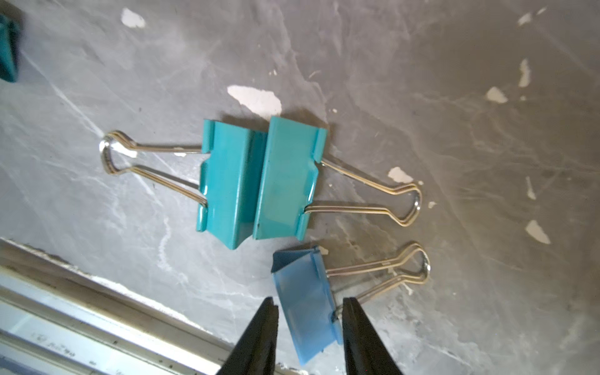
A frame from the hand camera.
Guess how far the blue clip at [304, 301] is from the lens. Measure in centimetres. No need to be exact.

11cm.

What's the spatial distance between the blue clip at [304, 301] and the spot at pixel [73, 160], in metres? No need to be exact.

0.14m.

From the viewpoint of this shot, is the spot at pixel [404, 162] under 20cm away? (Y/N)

Y.

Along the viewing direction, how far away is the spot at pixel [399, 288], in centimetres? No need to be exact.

12cm.

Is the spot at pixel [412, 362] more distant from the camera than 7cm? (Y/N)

Y.

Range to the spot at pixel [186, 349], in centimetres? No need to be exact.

13cm.

